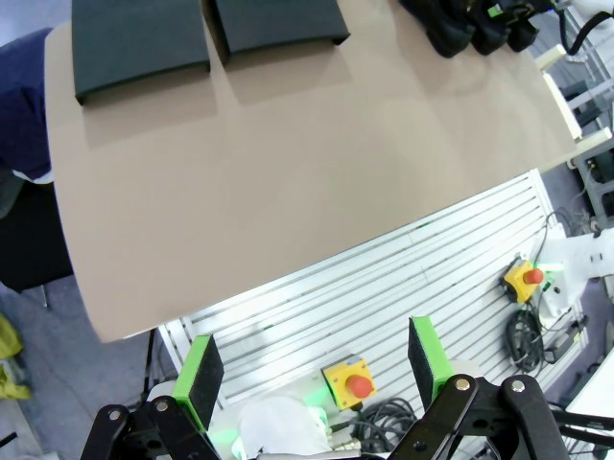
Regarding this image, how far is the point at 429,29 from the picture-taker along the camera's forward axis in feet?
2.109

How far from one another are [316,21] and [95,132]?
0.407 meters

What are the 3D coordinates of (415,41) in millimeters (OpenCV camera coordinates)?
(233, -427, 657)

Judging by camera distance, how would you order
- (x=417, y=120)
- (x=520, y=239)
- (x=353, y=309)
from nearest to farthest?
(x=417, y=120) → (x=353, y=309) → (x=520, y=239)

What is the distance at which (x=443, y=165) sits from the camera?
61.3cm

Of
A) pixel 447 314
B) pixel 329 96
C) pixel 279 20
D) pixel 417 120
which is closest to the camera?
pixel 279 20

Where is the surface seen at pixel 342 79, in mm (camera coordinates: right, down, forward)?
(59, -286, 587)

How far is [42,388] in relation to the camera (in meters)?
1.068

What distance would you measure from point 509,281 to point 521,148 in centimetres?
31.5

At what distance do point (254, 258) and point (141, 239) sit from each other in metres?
0.168

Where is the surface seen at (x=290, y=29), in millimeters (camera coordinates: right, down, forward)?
(-32, -339, 500)

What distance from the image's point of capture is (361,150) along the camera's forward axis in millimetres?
571

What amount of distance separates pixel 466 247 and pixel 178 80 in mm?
695

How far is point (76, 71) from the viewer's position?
396 millimetres

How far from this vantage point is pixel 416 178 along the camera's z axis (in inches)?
23.26

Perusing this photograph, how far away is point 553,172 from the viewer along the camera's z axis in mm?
1967

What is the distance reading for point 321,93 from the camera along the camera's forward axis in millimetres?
571

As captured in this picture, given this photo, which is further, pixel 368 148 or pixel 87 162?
pixel 368 148

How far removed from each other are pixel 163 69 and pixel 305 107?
0.241 m

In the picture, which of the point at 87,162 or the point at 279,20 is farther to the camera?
the point at 279,20

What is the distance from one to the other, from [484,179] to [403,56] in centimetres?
30.3

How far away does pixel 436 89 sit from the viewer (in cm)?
64.4

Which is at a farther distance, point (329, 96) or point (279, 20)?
point (329, 96)
